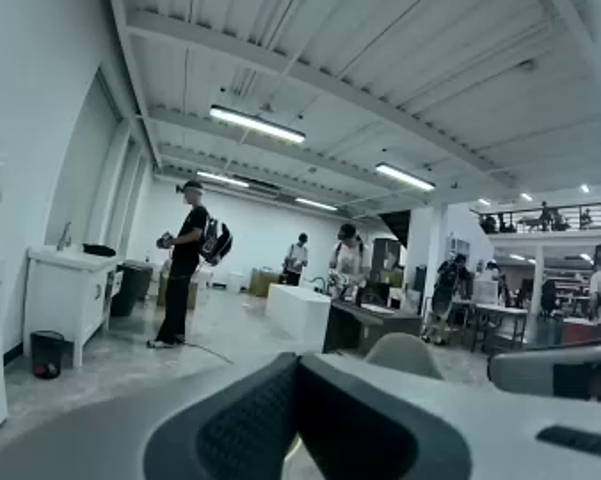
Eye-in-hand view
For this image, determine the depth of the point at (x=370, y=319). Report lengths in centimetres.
216.4 cm

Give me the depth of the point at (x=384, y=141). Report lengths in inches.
143.9 in

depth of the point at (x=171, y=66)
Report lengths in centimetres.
249.7 cm

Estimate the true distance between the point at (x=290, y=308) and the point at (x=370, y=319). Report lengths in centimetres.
202.6 cm

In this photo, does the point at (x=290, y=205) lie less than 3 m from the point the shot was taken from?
no

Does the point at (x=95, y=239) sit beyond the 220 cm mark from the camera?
yes

